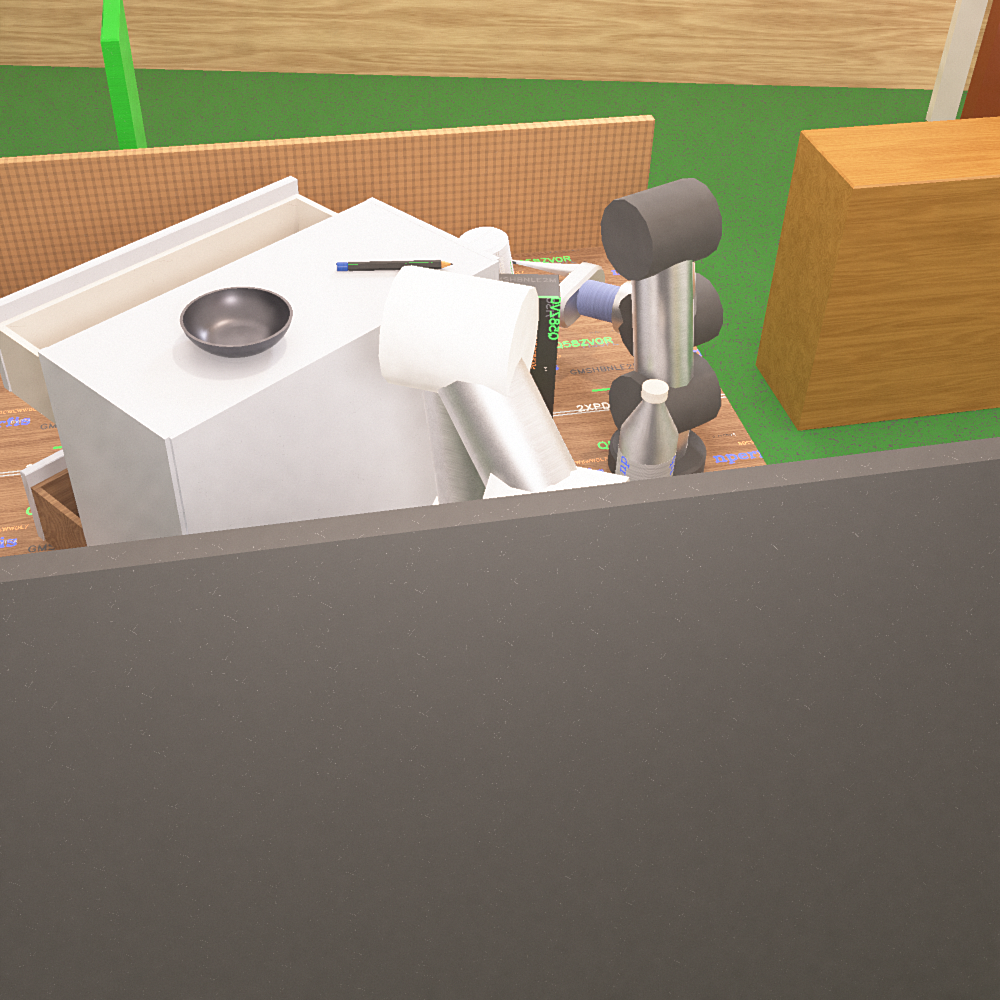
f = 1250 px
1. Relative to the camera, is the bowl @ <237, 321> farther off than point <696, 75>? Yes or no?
no
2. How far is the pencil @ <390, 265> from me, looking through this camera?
About 1.34 metres from the camera.
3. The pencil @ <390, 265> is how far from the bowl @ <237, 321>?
My estimate is 0.18 metres.
